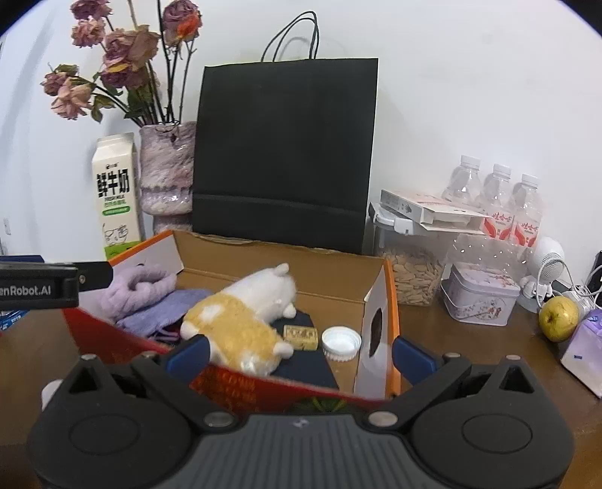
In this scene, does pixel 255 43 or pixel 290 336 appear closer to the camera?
pixel 290 336

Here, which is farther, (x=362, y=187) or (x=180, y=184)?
(x=180, y=184)

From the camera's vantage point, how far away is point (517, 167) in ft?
1.16

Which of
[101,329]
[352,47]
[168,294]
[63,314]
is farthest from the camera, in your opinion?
[352,47]

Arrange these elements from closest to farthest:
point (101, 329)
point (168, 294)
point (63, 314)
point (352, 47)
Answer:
point (101, 329)
point (63, 314)
point (168, 294)
point (352, 47)

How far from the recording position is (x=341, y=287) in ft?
1.22

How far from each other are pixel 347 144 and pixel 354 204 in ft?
0.24

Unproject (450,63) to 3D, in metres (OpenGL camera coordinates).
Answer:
(0.241, 0.340, -0.314)

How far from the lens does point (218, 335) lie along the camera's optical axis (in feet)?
0.63

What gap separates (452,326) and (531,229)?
0.745 feet

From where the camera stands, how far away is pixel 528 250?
360mm

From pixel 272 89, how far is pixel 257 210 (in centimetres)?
16.8

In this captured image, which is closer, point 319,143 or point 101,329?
point 101,329

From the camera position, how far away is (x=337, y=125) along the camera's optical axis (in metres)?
0.30

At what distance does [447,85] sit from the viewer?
13.14 inches

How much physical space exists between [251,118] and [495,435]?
0.39 meters

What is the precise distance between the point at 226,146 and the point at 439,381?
0.38 meters

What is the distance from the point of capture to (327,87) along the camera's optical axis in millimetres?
289

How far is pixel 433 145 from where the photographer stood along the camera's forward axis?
38.6 centimetres

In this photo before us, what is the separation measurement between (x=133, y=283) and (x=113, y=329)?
0.10 metres

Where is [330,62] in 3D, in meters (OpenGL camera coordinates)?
(0.035, 0.258, -0.274)

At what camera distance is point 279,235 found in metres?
0.38

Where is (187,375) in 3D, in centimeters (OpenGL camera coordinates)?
(-4.7, -4.3, -10.3)
